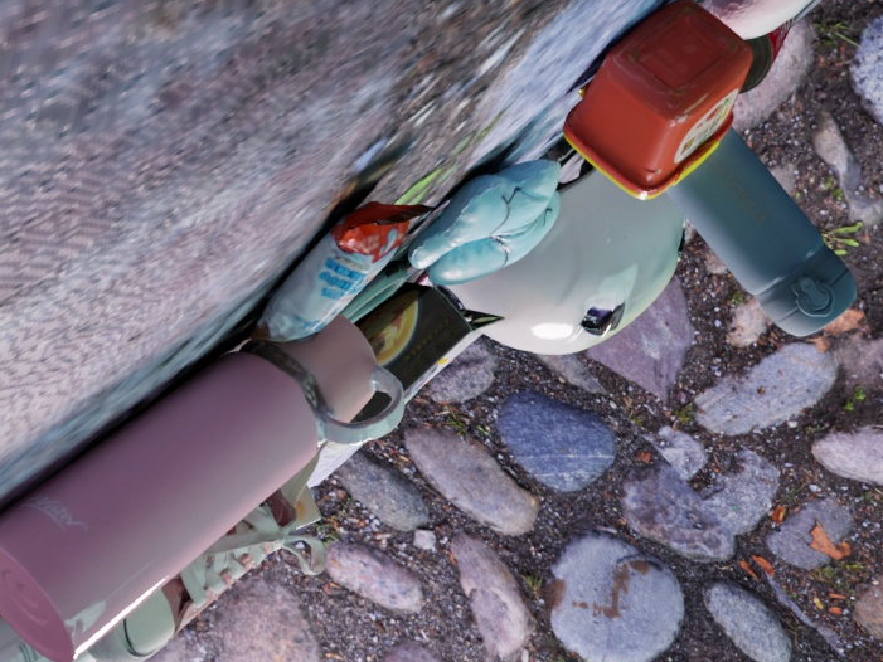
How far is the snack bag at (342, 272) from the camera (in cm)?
49.0
